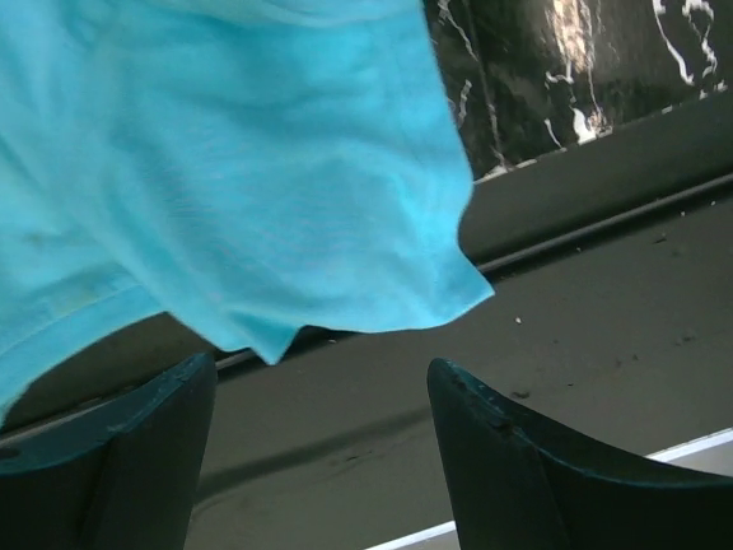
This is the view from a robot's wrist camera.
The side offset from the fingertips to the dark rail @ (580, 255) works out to 11cm to the right.
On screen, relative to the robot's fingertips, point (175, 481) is lower.
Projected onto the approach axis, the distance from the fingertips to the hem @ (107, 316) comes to 4cm.
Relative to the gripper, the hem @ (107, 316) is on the left.
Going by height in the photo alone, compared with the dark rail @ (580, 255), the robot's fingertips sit lower.
